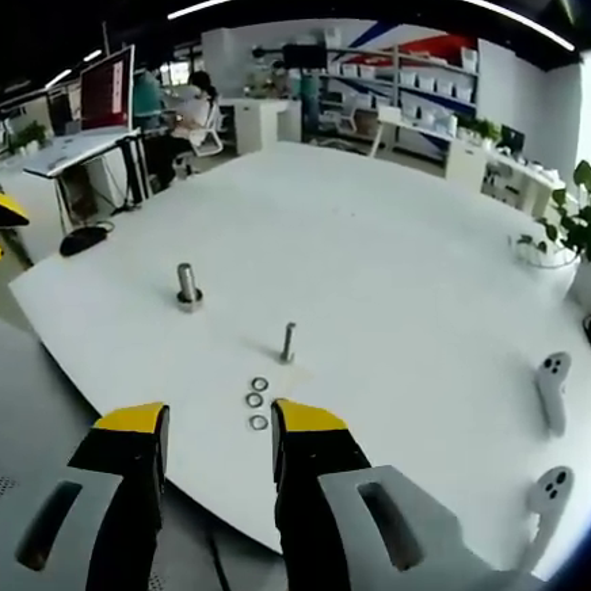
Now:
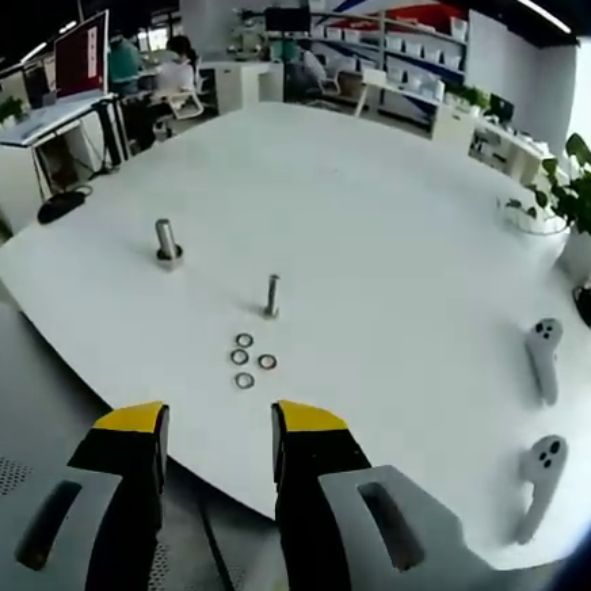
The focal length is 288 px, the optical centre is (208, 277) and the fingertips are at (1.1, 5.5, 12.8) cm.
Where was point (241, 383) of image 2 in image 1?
[255, 424]
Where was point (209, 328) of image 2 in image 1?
[226, 372]
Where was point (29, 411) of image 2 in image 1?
[44, 438]
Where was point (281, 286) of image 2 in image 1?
[297, 332]
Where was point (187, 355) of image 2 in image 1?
[204, 397]
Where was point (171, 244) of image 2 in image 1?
[191, 288]
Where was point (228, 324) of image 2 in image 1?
[244, 368]
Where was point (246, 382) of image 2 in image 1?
[260, 424]
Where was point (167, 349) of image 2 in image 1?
[184, 389]
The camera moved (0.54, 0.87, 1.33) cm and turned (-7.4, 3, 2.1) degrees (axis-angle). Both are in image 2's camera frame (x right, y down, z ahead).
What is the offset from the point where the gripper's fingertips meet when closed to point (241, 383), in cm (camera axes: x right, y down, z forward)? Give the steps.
Same point in image 1: (255, 424)
Lens distortion: too large to triangulate
Depth by eye ≈ 25.3 cm
Right of the camera ≈ 3.0 cm
Down from the camera ≈ 9.8 cm
From the fingertips = (right, down, depth) - fingertips = (3.0, 9.8, 25.3) - (1.1, 5.5, 12.8) = (1.9, 4.3, 12.5) cm
Between the fingers? no
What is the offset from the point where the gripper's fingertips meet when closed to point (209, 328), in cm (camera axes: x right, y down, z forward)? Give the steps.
Same point in image 1: (226, 372)
Lens distortion: small
Corrected for the turn = (226, 372) rotated by (7.4, -3, -2.1) degrees = (213, 332)
Disparity in x = 213 - 209 = 4 px, too small to triangulate
Depth by eye ≈ 30.0 cm
Right of the camera = (x - centre x) · depth / focal length = (209 - 208) · 30.0 / 288 = 0.1 cm
Down from the camera = (y - centre y) · depth / focal length = (328 - 277) · 30.0 / 288 = 5.3 cm
From the fingertips = (right, down, depth) - fingertips = (0.1, 5.3, 30.0) - (1.1, 5.5, 12.8) = (-1.0, -0.2, 17.2) cm
Between the fingers? no
